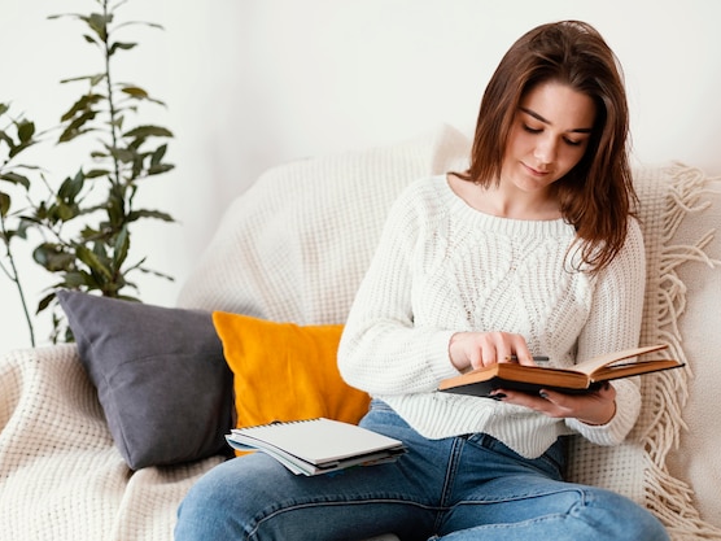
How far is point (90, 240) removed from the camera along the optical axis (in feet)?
6.74

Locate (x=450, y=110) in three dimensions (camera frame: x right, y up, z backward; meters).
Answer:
(0.21, 0.37, -2.06)

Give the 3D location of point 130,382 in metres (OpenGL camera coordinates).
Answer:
(-0.40, -0.20, -1.57)

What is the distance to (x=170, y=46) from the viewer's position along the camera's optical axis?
7.81 ft

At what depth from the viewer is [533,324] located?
4.63ft

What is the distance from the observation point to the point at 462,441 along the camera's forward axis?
1.37 m

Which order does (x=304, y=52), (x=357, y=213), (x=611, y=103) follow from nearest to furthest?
(x=611, y=103) < (x=357, y=213) < (x=304, y=52)

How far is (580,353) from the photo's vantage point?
146 centimetres

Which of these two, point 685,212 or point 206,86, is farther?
point 206,86

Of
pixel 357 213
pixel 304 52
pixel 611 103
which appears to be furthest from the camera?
pixel 304 52

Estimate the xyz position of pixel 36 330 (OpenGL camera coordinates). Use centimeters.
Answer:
(-92, -17, -255)

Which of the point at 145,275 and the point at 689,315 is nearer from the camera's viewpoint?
the point at 689,315

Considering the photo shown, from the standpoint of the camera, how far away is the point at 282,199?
6.22 feet

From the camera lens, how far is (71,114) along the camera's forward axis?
6.46 ft

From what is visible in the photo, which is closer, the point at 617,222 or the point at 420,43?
the point at 617,222

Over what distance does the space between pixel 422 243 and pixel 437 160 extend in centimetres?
36

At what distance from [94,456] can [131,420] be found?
0.10 m

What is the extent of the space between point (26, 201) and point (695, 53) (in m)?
1.71

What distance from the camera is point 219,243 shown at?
1.95 m

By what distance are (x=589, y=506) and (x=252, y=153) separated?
1.49m

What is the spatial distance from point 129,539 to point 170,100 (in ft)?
4.49

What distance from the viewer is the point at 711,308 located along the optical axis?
4.95ft

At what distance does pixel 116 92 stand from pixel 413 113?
0.86 meters
